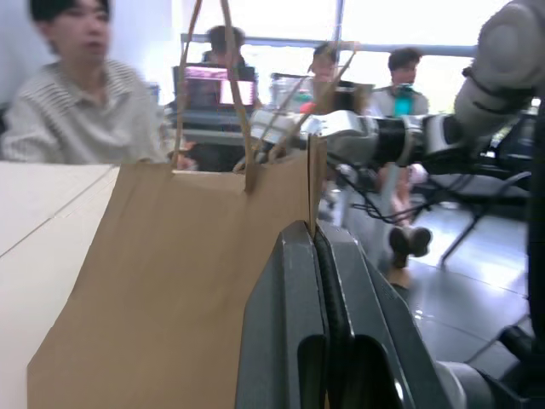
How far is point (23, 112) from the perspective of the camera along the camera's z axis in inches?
32.31

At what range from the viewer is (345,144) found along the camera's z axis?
38.0 centimetres

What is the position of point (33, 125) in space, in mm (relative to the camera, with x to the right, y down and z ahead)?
(-592, -199, 833)

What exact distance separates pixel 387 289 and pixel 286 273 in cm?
2.0

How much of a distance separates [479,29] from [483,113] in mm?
81

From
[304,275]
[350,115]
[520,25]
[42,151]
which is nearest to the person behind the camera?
[304,275]

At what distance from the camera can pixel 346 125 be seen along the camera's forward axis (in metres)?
0.37

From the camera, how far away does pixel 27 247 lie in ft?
1.28

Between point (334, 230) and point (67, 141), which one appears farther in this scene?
point (67, 141)

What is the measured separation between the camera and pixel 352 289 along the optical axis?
0.211 ft

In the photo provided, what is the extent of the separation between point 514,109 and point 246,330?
383 millimetres

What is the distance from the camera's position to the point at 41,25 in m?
0.83

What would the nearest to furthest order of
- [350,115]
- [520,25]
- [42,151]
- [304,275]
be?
[304,275], [520,25], [350,115], [42,151]

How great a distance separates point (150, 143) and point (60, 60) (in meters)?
0.31

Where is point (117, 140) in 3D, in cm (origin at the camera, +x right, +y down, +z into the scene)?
(-44.3, -18.8, 96.3)

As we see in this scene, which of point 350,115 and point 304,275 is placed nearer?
point 304,275

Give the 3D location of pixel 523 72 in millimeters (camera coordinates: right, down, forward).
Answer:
(219, -115, 289)

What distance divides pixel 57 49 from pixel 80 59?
0.06 meters

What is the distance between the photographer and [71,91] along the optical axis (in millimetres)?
894

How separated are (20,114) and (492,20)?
3.160ft

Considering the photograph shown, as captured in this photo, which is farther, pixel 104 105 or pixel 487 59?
pixel 104 105

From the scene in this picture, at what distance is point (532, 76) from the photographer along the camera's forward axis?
288mm

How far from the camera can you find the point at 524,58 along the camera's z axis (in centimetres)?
28.3
